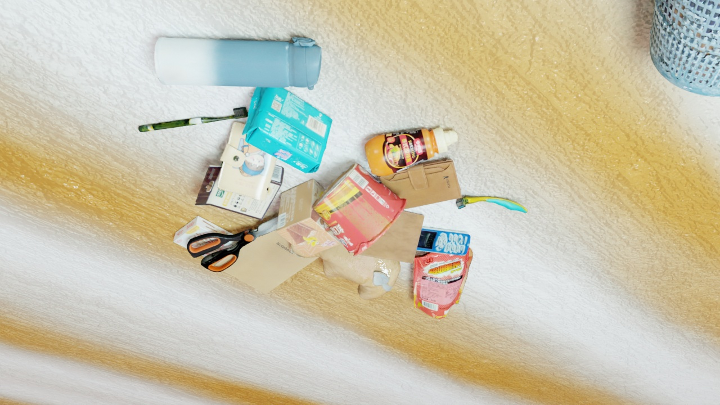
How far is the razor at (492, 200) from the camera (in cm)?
96.3
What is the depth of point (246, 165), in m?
0.83
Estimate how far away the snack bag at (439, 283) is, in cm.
114.4
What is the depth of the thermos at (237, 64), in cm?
70.8
